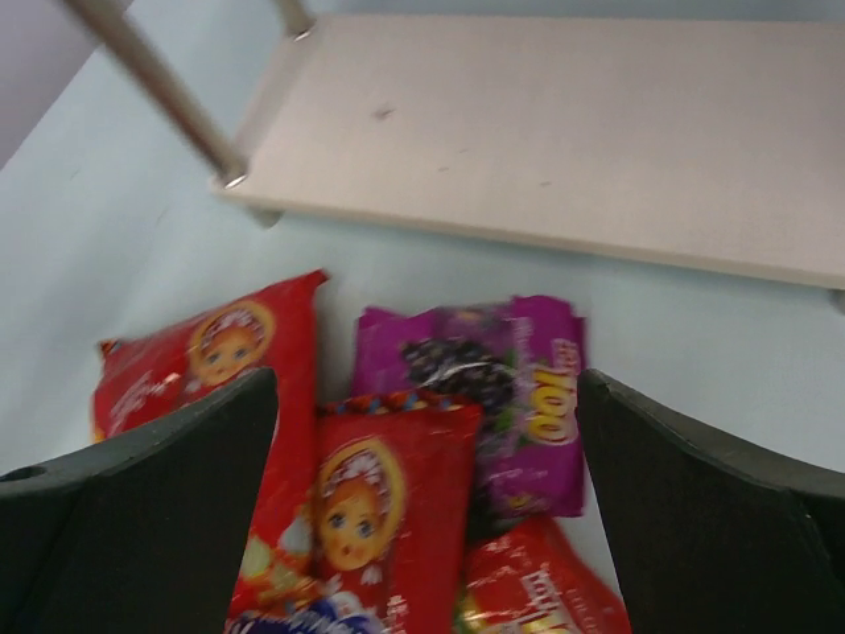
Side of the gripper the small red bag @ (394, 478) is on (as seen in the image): left
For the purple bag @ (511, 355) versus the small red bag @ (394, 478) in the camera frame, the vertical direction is up.
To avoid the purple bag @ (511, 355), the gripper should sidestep left.
